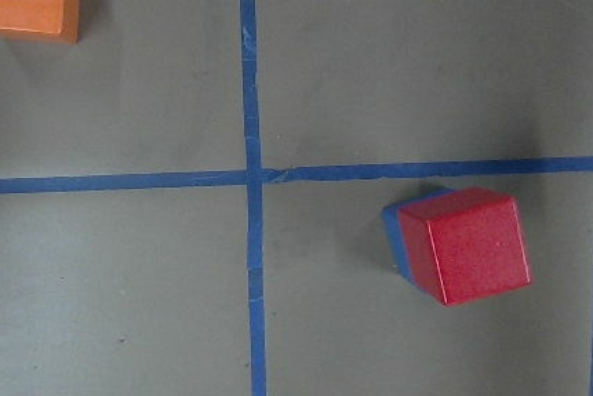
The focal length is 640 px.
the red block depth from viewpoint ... 13.4in.
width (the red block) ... 2.6in.
